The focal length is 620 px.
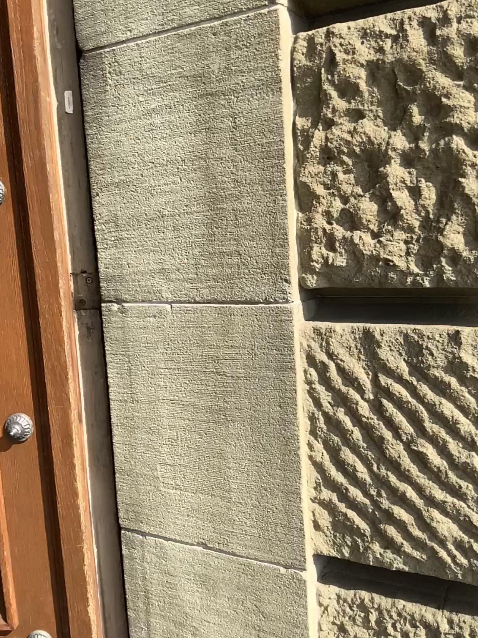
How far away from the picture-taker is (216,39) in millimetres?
1087

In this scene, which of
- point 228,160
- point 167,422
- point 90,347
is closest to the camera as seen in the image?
point 228,160

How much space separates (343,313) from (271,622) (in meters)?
0.63

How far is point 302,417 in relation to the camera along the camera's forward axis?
3.77 ft

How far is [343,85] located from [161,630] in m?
1.18

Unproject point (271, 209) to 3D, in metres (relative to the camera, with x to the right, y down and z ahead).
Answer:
(0.06, -0.20, 1.09)

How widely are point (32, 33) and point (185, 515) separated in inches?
40.9

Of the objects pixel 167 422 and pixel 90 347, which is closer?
pixel 167 422

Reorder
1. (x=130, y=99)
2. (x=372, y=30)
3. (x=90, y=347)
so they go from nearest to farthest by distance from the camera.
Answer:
(x=372, y=30), (x=130, y=99), (x=90, y=347)

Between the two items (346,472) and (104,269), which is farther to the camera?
(104,269)

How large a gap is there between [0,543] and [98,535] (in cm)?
22

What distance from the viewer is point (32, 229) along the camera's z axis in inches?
50.1

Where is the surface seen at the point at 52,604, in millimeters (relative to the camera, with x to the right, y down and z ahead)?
(-427, 653, 1422)

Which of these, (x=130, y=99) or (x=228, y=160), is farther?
(x=130, y=99)

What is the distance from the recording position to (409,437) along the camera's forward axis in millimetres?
1067

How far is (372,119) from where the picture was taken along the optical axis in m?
1.01

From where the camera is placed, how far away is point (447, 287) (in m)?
1.01

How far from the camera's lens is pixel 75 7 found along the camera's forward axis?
1.22 metres

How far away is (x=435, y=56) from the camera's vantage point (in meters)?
0.95

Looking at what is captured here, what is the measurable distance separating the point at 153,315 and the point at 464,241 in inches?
23.9

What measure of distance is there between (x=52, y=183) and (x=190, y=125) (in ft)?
1.11

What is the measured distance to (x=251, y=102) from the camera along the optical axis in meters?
1.08

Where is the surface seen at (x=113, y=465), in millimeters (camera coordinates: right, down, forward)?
(-278, 324, 1364)
